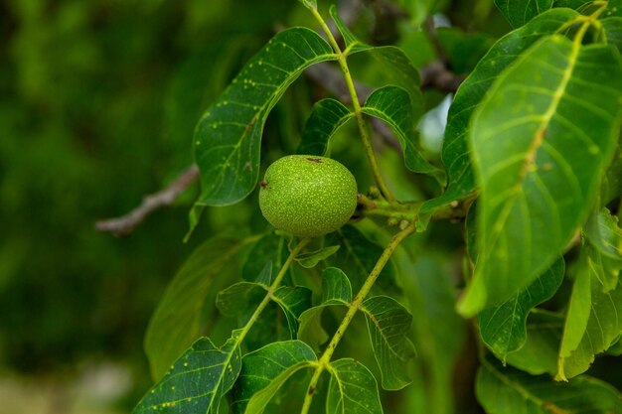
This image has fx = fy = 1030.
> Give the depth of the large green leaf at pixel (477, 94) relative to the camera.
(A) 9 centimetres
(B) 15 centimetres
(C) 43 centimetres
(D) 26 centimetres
C
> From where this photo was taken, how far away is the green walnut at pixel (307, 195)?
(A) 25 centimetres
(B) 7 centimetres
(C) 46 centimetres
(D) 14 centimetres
C
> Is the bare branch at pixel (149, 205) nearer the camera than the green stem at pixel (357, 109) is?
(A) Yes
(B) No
B
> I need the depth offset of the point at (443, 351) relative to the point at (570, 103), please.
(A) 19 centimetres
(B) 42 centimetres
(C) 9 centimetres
B
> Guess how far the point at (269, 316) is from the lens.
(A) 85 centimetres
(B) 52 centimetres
B
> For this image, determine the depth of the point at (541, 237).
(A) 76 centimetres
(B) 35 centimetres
B
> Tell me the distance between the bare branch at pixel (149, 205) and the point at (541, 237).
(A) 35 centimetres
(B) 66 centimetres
A
